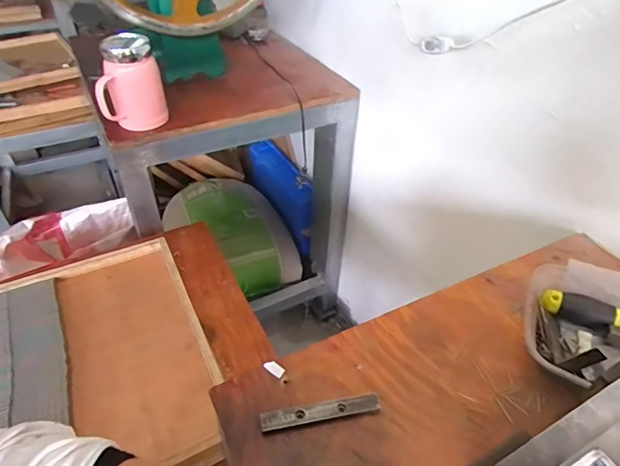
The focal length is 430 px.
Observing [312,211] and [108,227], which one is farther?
[312,211]

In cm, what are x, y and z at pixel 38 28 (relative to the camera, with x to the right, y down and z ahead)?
(-108.7, -81.7, 171.8)

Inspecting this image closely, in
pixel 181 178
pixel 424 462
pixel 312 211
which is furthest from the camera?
pixel 181 178

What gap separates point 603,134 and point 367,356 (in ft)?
1.343

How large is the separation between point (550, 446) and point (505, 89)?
1.759 ft

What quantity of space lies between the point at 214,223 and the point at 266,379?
2.703 feet

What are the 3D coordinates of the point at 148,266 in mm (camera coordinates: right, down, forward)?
(-279, 58, 743)

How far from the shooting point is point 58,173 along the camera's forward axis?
1697mm

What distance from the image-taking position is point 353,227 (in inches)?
44.95

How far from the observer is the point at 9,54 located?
134.8cm

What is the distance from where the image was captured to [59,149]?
172.9 centimetres

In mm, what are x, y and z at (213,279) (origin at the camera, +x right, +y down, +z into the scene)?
(-174, 84, 774)

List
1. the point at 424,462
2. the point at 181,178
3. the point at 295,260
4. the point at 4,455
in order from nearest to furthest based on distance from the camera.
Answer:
the point at 4,455, the point at 424,462, the point at 295,260, the point at 181,178

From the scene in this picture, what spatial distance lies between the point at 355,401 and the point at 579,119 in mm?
463

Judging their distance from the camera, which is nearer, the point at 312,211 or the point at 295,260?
the point at 312,211

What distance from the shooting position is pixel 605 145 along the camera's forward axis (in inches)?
21.05

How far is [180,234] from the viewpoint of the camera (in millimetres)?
858

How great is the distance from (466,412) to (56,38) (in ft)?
5.500

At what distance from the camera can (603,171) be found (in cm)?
54.4

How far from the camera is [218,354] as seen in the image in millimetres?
670

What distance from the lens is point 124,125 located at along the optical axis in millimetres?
735

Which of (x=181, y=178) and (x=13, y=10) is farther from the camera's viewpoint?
(x=13, y=10)

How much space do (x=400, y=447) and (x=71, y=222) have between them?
89.9 cm
